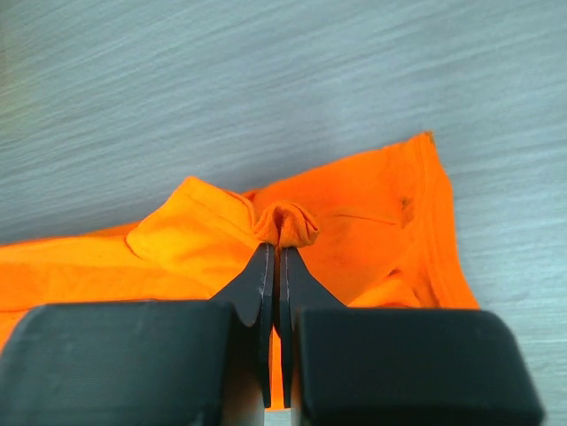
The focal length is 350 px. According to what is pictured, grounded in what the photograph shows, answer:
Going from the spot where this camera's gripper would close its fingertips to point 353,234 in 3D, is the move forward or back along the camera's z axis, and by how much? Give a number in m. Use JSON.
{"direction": "forward", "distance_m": 0.127}

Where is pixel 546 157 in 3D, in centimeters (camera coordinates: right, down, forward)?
(19.1, -4.0, 25.0)

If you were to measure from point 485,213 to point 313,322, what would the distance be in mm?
272

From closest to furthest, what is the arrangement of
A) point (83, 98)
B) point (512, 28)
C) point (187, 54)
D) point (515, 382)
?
point (515, 382), point (512, 28), point (187, 54), point (83, 98)

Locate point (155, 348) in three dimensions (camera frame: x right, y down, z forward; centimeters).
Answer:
(-1.2, 1.3, 3.2)

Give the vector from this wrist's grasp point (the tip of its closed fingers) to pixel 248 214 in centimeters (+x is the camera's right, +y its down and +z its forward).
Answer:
(-2.7, -1.6, 13.8)

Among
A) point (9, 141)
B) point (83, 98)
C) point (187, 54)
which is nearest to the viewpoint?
point (187, 54)

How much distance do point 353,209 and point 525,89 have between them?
0.15m

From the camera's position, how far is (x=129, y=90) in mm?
372

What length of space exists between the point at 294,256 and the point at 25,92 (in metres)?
0.47

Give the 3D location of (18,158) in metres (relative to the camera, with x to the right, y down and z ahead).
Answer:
(-0.330, -0.067, 0.424)

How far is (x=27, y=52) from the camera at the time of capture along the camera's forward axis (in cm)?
42.4

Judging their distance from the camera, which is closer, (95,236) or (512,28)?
(512,28)

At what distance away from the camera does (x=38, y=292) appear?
1.240 feet

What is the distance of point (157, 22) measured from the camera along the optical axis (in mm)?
363

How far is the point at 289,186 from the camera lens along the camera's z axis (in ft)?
0.98

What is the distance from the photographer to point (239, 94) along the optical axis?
0.33 metres

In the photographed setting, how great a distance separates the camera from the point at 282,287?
0.10 m

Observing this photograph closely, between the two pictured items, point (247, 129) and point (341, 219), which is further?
point (247, 129)

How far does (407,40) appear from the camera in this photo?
28.2 cm

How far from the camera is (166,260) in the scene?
320mm

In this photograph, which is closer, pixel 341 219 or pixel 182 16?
pixel 341 219

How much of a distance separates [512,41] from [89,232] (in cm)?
43.7

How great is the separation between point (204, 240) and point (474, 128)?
238mm

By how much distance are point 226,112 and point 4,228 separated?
1.082ft

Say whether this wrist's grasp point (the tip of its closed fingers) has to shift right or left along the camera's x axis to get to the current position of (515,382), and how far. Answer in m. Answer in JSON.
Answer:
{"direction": "right", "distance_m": 0.023}

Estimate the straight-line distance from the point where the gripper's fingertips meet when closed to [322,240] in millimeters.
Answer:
137
